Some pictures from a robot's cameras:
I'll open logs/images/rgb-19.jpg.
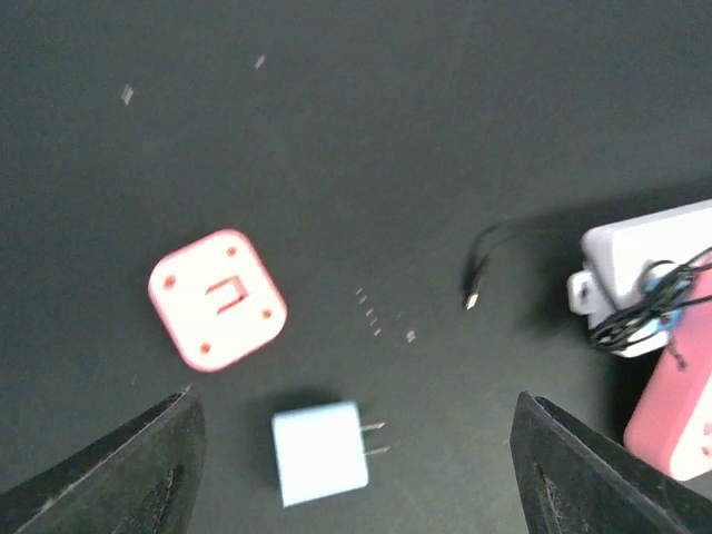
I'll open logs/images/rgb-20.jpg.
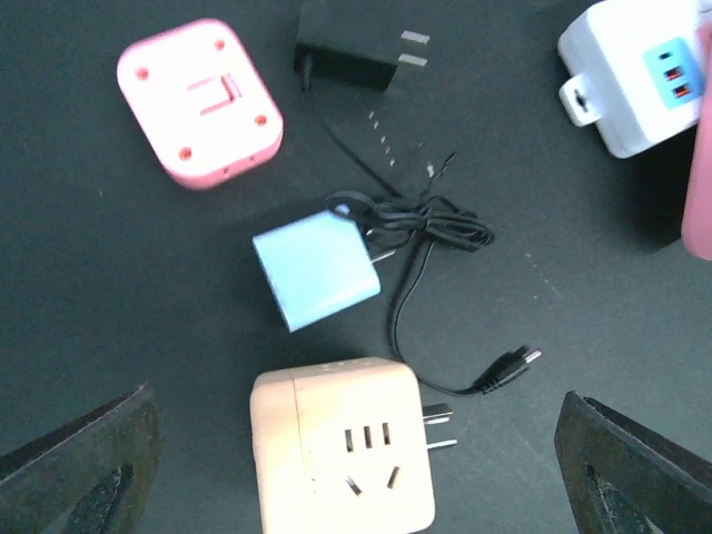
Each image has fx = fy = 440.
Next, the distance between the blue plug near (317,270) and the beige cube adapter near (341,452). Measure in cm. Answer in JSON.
{"answer_cm": 7.0}

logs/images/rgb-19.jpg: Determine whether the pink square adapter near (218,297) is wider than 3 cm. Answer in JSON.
{"answer": true}

